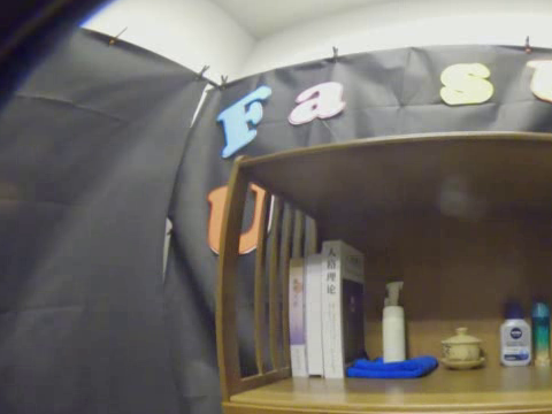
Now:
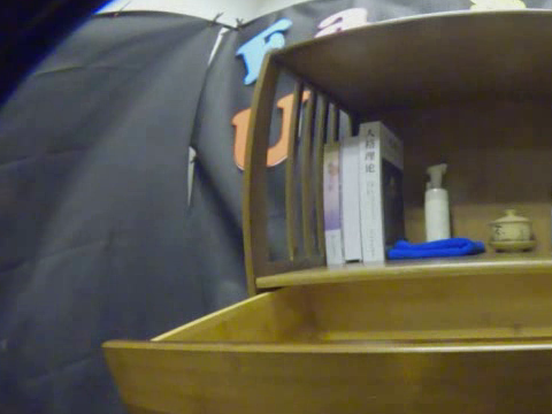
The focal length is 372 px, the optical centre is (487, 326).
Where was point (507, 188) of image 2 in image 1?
[460, 303]
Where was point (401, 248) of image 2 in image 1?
[359, 368]
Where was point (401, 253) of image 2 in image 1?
[359, 372]
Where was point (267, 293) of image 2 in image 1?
[235, 407]
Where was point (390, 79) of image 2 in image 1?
[351, 195]
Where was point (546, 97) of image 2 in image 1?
[499, 210]
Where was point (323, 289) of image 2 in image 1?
[286, 413]
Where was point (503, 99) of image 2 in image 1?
[458, 212]
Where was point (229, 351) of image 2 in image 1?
moved
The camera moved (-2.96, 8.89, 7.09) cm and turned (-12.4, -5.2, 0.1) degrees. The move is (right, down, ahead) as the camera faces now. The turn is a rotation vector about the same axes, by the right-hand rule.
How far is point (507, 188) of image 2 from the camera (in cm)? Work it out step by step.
Match in image 1: (460, 303)
Lens distortion: too large to triangulate
Depth by eye ≈ 67.3 cm
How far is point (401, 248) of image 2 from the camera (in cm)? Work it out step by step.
Match in image 1: (359, 368)
Lens distortion: too large to triangulate
Depth by eye ≈ 57.4 cm
